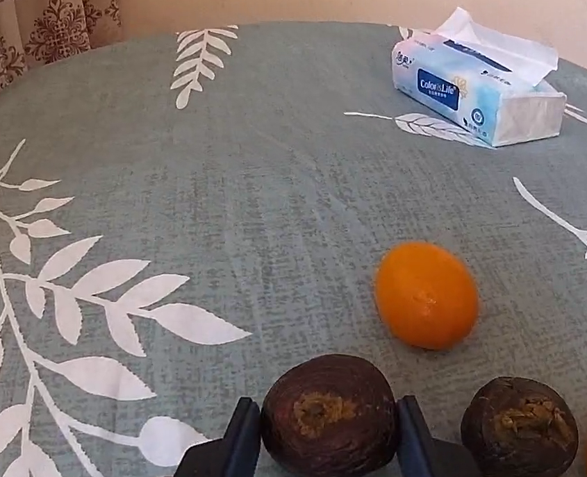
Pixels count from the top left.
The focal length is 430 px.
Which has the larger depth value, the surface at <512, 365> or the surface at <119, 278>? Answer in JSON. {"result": "surface at <119, 278>"}
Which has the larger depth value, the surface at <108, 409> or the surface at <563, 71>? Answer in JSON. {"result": "surface at <563, 71>"}
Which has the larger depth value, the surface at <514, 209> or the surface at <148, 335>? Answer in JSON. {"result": "surface at <514, 209>"}
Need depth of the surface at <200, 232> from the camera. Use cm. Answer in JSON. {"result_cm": 21.0}
